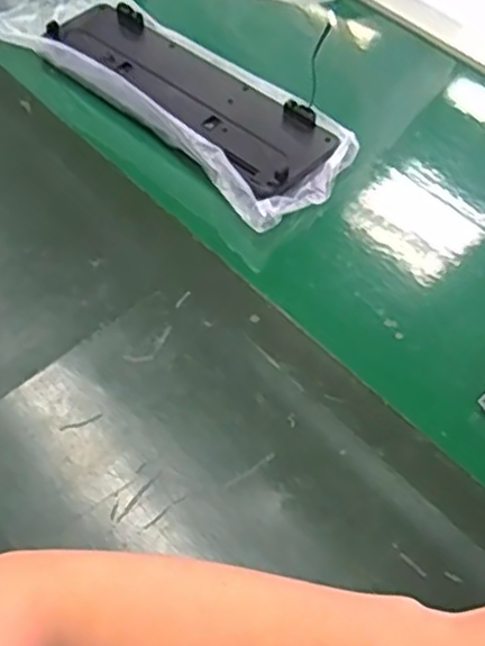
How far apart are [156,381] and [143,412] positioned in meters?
0.03

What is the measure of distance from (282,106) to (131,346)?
1.047 feet

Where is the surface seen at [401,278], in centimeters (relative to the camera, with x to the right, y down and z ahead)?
(14.1, -3.6, 65.1)

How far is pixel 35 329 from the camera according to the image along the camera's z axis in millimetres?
595

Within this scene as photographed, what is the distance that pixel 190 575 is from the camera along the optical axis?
416 mm

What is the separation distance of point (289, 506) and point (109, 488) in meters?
0.13

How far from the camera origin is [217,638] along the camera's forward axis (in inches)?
15.65

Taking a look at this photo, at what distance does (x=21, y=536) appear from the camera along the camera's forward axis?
0.49 metres

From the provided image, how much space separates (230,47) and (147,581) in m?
1.12

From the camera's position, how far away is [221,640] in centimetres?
39.8

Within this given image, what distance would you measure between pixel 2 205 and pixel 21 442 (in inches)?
10.34

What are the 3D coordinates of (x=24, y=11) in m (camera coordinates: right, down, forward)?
(-0.253, -0.351, 0.861)

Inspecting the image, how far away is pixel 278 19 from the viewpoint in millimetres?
1327

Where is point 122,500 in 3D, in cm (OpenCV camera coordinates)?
(-8.9, 13.3, 51.1)

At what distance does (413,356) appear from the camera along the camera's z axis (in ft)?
1.99

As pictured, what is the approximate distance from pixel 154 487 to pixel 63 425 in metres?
0.09

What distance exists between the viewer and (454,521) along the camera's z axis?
50.2cm

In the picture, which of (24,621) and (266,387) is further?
(266,387)

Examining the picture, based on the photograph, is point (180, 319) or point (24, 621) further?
point (180, 319)

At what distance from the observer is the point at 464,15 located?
3.011ft
